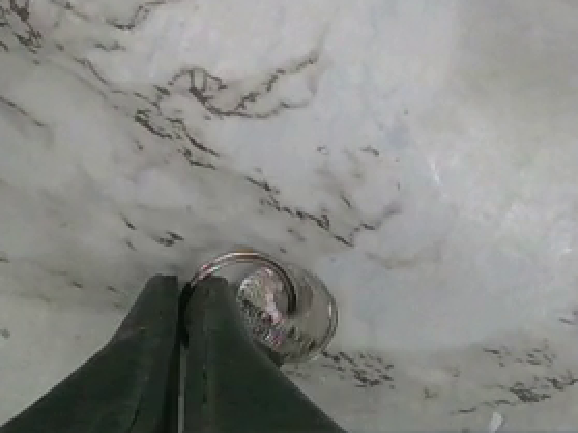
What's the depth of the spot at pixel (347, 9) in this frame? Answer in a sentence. Measured from the camera, the spot at pixel (347, 9) is 151mm away.
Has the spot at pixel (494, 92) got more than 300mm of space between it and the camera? No
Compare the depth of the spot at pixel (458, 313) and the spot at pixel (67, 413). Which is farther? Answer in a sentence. Comparing the spot at pixel (67, 413) and the spot at pixel (458, 313), the more distant object is the spot at pixel (458, 313).
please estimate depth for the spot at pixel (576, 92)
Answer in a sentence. The distance from the camera to the spot at pixel (576, 92) is 155mm.
